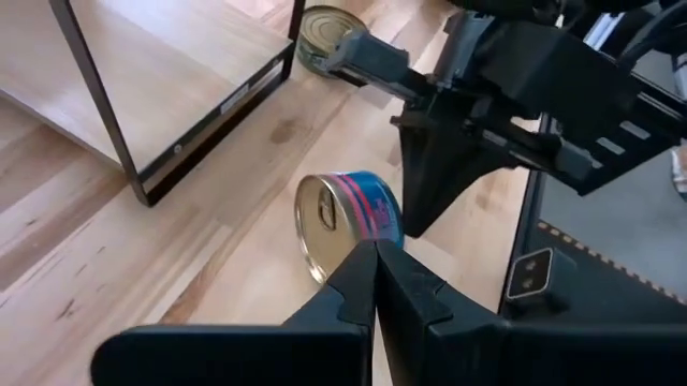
<question>what depth is the spot at pixel (216, 78) at</question>
<answer>286 millimeters</answer>
<question>In this photo, does the spot at pixel (120, 52) lie less than 150 millimeters from the point the shot was taken from? Write 1 for yes and 0 for no.</question>
<answer>0</answer>
<question>Does the spot at pixel (551, 151) appear closer to the camera than the spot at pixel (549, 36) in this picture? Write 1 for yes and 0 for no.</question>
<answer>0</answer>
<question>Give the depth of the spot at pixel (508, 217) relative to the camera.</question>
<answer>359 millimeters</answer>
